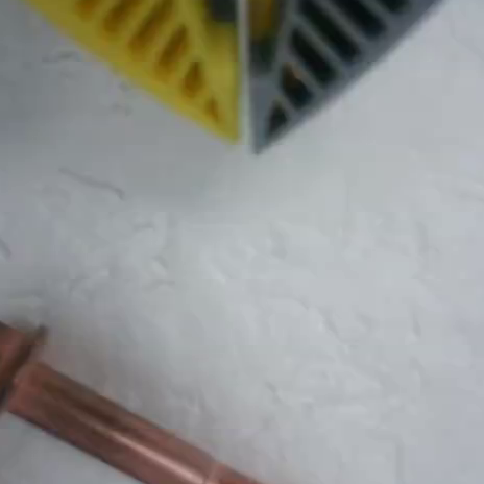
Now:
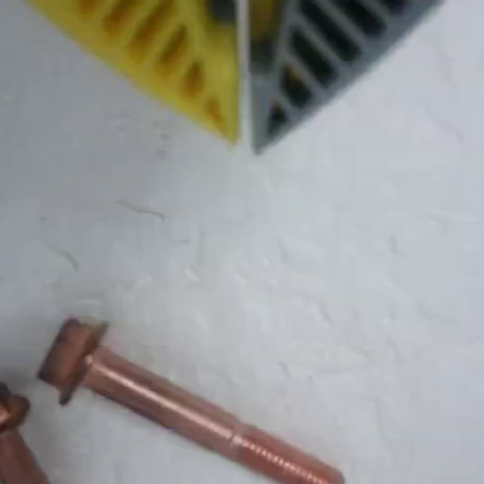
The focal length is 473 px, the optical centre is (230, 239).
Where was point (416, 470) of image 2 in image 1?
out of view
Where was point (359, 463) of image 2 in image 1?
out of view
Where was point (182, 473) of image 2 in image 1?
out of view
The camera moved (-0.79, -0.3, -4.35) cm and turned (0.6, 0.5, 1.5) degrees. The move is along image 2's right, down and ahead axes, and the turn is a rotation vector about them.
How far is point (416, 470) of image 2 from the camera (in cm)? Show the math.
Match in image 1: out of view, so can't triangulate
Depth by eye: about 18.7 cm
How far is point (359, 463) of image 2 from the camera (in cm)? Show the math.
Match in image 1: out of view, so can't triangulate
Depth by eye: about 18.8 cm
